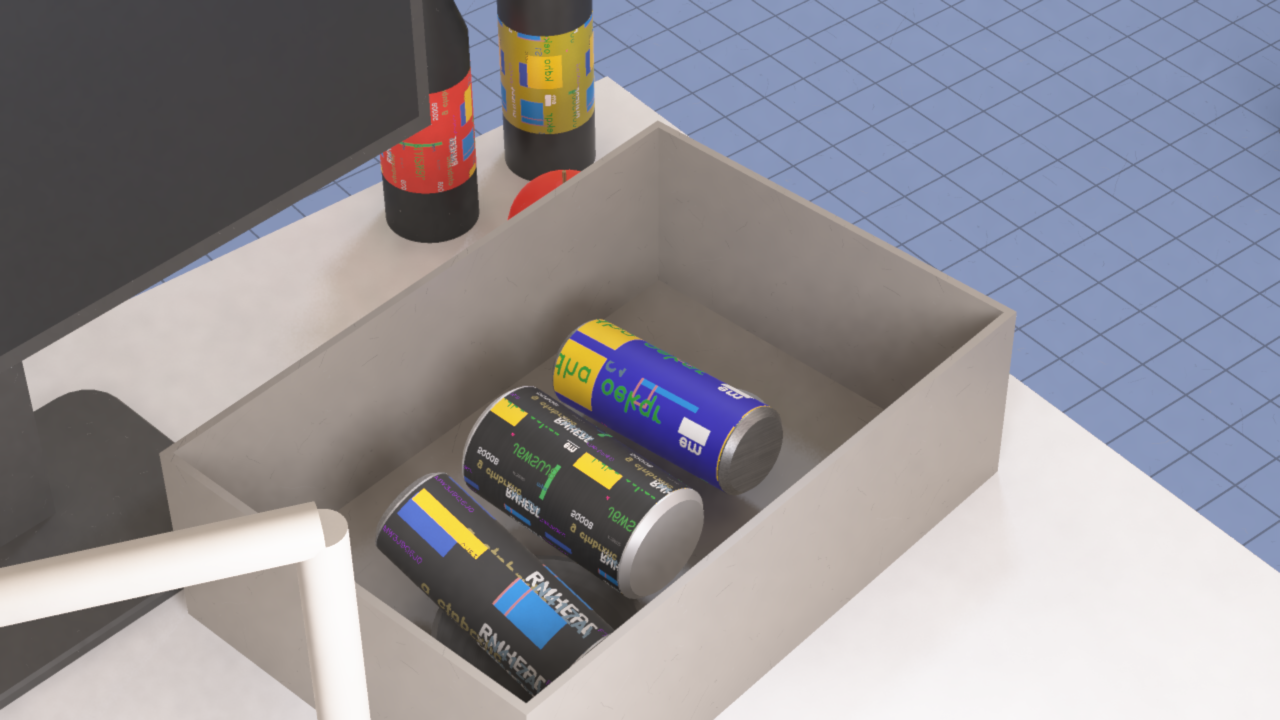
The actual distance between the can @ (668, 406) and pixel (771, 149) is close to 4.3 feet.
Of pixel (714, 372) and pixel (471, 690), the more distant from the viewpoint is pixel (714, 372).
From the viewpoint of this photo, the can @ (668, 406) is 4.6 feet away.
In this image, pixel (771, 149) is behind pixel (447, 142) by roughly 3.7 feet.
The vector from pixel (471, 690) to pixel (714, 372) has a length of 1.2 feet.
